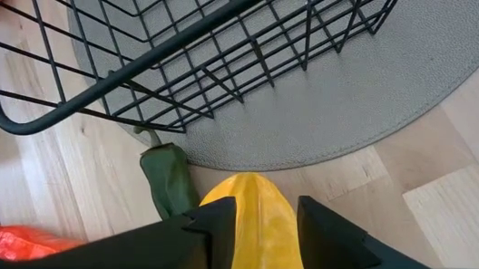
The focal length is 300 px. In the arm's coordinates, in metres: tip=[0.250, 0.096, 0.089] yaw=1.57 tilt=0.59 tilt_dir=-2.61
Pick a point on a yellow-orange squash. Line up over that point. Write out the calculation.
Yellow-orange squash: at (254, 236)
Where the gripper would land: (298, 210)
Error right in the image ≈ -0.019 m
Error up in the image ≈ -0.014 m
Image right, in the arm's axes = (cos(yaw), sin(yaw)) = (cos(1.57), sin(1.57)) = (0.001, 1.000)
Image up, in the arm's axes = (-sin(yaw), cos(yaw)) = (-1.000, 0.001)
Move = error right × image right + error up × image up = -0.019 × (0.001, 1.000) + (-0.014) × (-1.000, 0.001) = (0.014, -0.019) m
Goal = tip + move = (0.250, 0.096) + (0.014, -0.019) = (0.264, 0.077) m
Distance to move = √(0.014² + (-0.019)²) = 0.024 m
Lined up already (within 0.02 m)? 0.024 ≥ 0.02, so no
